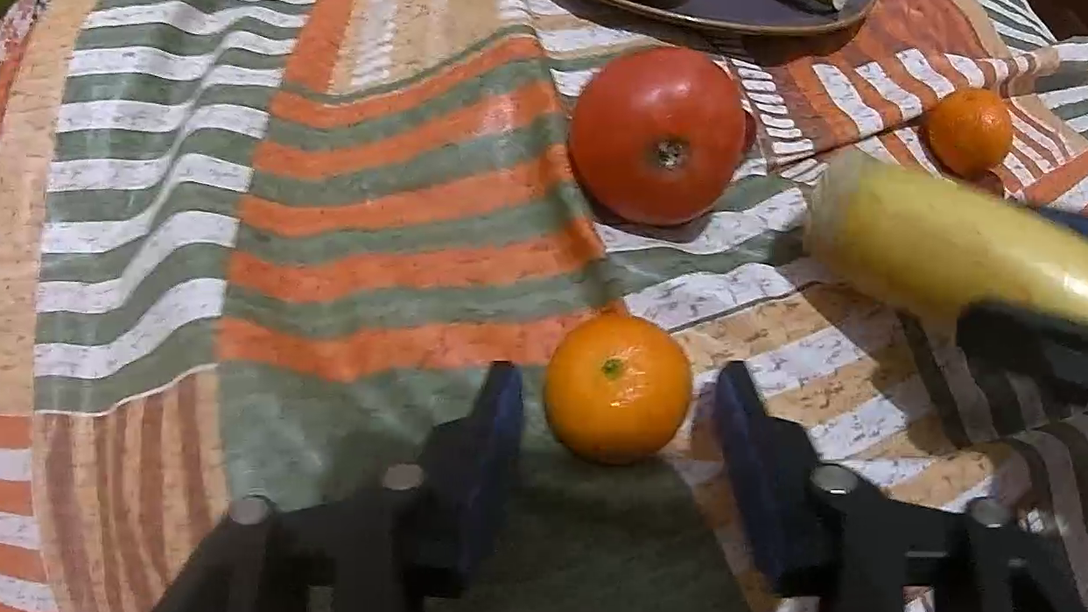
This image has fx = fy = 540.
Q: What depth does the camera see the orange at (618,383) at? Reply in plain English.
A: About 10.5 centimeters.
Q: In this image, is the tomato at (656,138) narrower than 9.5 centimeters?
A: yep
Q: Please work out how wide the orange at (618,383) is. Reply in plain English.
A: Looks like 3.1 centimeters.
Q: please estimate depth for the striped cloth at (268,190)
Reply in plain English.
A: It's about 14.3 centimeters away.
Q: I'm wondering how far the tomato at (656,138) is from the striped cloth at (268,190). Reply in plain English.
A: Around 12.2 centimeters.
